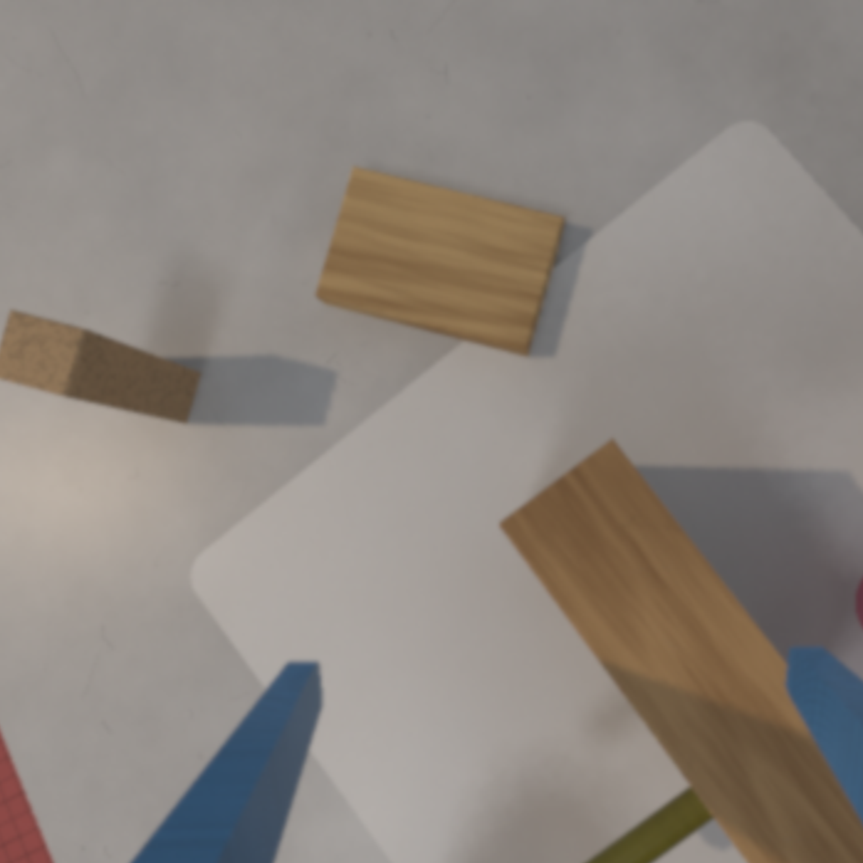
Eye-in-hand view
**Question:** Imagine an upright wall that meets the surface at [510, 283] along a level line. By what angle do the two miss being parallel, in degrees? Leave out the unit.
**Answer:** 90

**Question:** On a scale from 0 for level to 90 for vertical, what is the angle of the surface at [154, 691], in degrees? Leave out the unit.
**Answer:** 0

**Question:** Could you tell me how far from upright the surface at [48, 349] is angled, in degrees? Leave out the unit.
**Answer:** 90

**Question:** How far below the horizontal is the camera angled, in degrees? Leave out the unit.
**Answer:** 79

